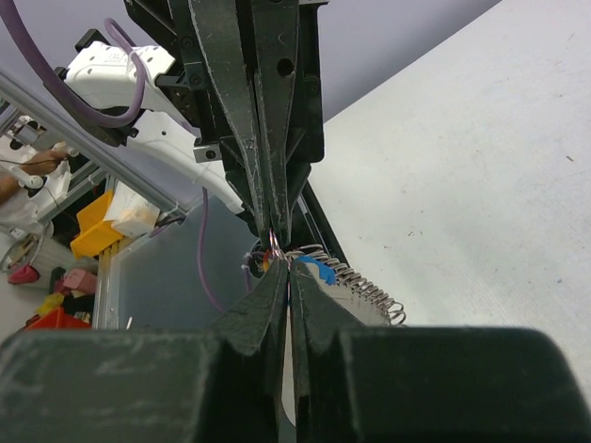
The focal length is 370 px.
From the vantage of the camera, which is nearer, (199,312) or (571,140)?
(571,140)

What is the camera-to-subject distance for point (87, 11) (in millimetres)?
591

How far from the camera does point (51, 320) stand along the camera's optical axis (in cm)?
194.7

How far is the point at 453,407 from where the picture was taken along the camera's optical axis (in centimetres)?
3.0

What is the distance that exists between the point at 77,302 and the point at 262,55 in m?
2.63

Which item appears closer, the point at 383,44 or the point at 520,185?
the point at 520,185

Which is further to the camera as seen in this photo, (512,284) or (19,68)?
(19,68)

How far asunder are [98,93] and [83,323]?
2081 mm

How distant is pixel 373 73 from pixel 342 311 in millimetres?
840

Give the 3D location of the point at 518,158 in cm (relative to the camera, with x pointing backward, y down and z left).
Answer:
(-55.0, -9.5, -33.4)

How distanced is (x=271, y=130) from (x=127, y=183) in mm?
738

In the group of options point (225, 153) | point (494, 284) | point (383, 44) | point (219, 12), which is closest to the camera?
point (219, 12)

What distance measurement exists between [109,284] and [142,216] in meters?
0.20

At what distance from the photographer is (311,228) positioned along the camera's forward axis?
0.69m

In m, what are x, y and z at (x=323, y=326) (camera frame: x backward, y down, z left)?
(-0.079, 0.023, -0.006)

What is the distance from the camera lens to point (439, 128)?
0.66 meters

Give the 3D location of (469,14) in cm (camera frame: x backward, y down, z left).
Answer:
(-79.5, -45.0, -37.7)

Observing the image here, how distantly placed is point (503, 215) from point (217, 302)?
508mm

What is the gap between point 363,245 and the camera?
61.1 centimetres

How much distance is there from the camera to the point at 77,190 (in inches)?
51.47

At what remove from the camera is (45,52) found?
0.61 meters

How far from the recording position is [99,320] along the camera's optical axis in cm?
87.0

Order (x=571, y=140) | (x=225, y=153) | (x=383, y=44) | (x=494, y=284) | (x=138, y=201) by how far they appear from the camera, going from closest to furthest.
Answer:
(x=225, y=153)
(x=494, y=284)
(x=571, y=140)
(x=383, y=44)
(x=138, y=201)
